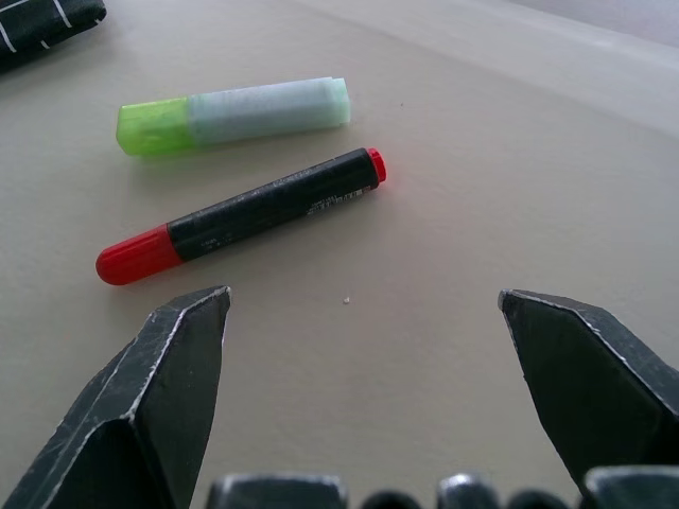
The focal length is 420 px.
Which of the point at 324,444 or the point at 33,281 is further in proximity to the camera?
the point at 33,281

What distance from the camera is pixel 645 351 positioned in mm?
65

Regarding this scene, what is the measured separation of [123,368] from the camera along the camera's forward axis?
6.4cm

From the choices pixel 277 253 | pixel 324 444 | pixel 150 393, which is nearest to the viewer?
pixel 150 393

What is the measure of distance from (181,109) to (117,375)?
16.6 cm

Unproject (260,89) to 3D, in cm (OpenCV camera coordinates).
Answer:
(-3.6, -8.0, 20.0)

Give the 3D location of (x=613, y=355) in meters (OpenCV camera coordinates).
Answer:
(0.044, 0.016, 0.065)

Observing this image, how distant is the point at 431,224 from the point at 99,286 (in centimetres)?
13.8

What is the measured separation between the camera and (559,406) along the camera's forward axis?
0.254 feet

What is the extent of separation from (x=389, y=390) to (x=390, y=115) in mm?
130

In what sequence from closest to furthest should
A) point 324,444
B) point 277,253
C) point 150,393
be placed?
point 150,393 < point 324,444 < point 277,253

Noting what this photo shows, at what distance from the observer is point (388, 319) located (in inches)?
5.98

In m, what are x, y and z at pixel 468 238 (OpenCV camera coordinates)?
(0.053, -0.007, 0.166)

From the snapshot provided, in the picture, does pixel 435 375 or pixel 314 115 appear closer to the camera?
pixel 435 375

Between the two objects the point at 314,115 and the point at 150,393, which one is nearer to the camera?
the point at 150,393

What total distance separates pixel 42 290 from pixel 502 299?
17.4 centimetres

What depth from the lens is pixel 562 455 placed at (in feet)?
0.248

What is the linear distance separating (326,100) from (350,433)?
14.6cm

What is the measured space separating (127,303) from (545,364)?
0.148 m

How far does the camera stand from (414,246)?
0.549 ft

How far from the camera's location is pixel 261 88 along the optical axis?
200mm

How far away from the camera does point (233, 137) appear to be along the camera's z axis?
7.96 inches

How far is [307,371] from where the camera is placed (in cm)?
14.3
